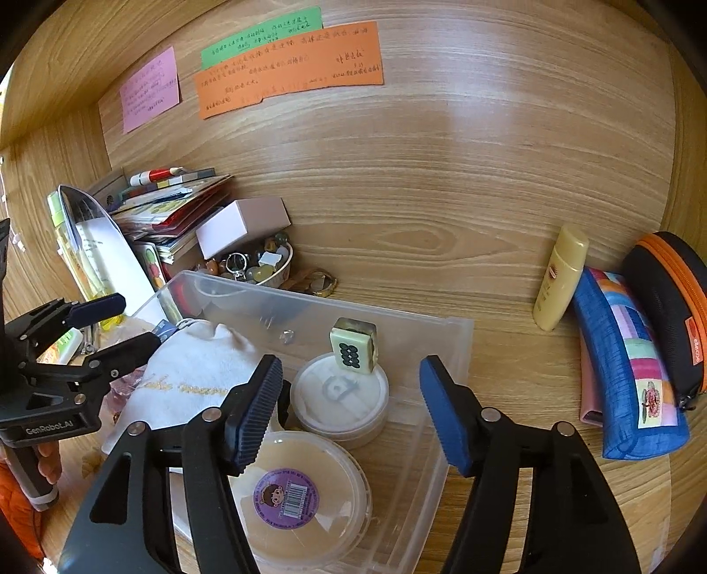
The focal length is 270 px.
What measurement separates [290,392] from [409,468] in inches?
3.66

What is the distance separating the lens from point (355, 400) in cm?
15.6

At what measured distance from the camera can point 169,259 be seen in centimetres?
22.4

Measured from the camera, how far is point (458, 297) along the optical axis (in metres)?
0.274

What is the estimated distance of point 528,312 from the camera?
23.8cm

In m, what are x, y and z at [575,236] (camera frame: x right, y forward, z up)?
(0.180, 0.158, 0.045)

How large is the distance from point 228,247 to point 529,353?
0.963ft

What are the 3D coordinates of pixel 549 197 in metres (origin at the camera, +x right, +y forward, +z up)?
(0.178, 0.184, 0.085)

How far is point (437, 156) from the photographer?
0.204 metres

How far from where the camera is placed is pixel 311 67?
0.178 metres

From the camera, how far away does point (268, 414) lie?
0.094 metres

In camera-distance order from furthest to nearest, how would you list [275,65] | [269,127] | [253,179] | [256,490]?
[253,179] → [269,127] → [275,65] → [256,490]

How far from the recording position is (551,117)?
0.464 ft

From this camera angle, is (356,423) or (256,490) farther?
(356,423)

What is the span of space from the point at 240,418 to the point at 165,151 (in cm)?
35.8

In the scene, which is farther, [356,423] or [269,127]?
[269,127]

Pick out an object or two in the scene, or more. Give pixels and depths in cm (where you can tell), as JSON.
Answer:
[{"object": "striped pouch", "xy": [628, 367]}, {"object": "black zip case", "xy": [672, 309]}, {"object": "mahjong tile", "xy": [354, 345], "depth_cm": 15.6}, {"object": "clear plastic bin", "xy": [446, 353]}, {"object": "purple sticker", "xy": [305, 495], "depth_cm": 8.7}, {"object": "white cloth bag", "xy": [195, 375], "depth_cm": 12.1}]

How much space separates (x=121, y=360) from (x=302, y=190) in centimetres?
22.1
